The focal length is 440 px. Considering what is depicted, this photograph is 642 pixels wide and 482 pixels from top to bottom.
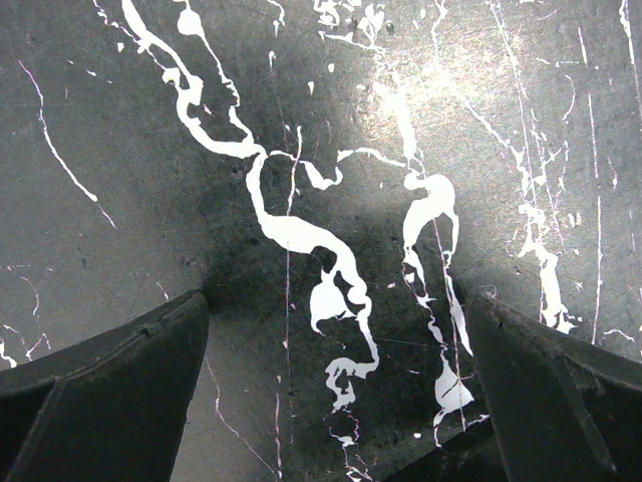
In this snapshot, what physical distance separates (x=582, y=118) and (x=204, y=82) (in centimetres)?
12.2

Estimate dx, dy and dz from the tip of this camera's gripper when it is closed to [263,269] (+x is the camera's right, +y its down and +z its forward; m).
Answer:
(-0.025, -0.009, 0.001)

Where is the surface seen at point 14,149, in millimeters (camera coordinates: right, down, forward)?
(-95, -28, 138)

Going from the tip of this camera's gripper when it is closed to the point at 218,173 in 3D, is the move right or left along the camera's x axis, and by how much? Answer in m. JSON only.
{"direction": "left", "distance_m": 0.039}

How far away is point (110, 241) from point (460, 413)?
144 mm

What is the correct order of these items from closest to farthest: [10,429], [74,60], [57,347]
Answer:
[10,429], [74,60], [57,347]

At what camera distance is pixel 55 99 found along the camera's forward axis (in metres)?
0.134

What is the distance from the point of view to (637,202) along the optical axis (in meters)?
0.145

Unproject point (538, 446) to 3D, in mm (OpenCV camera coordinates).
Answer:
(50, 47, 96)

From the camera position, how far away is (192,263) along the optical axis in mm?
149

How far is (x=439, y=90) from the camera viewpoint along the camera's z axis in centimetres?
13.5

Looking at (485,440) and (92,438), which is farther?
(485,440)

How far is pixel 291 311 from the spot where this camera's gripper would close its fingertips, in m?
0.018

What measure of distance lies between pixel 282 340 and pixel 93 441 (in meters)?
0.083

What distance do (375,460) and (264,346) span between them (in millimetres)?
68

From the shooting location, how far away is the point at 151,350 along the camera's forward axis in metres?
0.103

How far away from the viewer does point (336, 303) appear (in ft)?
0.506

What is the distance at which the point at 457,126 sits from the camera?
138 millimetres

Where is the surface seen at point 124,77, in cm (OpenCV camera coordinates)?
(-5.9, -4.9, 13.3)

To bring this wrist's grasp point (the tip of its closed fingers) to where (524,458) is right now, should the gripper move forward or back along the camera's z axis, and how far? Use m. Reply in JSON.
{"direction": "back", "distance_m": 0.046}

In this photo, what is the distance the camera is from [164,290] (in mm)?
152

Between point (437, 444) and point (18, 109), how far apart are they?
0.188m

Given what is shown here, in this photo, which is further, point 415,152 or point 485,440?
point 485,440

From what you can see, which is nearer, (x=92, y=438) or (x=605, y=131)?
(x=92, y=438)

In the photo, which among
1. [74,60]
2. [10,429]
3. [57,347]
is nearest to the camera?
[10,429]

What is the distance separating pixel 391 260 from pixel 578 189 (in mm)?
69

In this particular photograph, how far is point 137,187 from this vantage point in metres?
0.142
